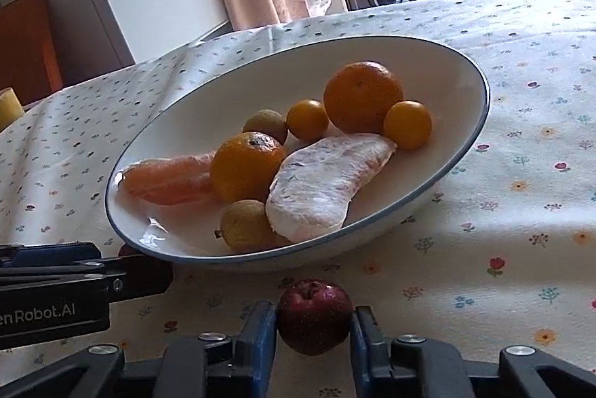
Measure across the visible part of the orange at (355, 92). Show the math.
Physical size ≈ 3.6 cm
Edge pixels: (332, 76), (385, 114)
Apparent size = √((385 − 332)² + (114 − 76)²) = 65 px
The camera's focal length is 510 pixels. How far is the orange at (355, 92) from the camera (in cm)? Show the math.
Distance from the camera = focal length × physical size ÷ apparent size = 510 × 3.6 ÷ 65 = 28.2 cm
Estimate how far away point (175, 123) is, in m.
0.312
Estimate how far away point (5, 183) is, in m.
0.417
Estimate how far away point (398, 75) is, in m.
0.293
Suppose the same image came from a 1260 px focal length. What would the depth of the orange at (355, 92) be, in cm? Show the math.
Distance from the camera = focal length × physical size ÷ apparent size = 1260 × 3.6 ÷ 65 = 69.8 cm
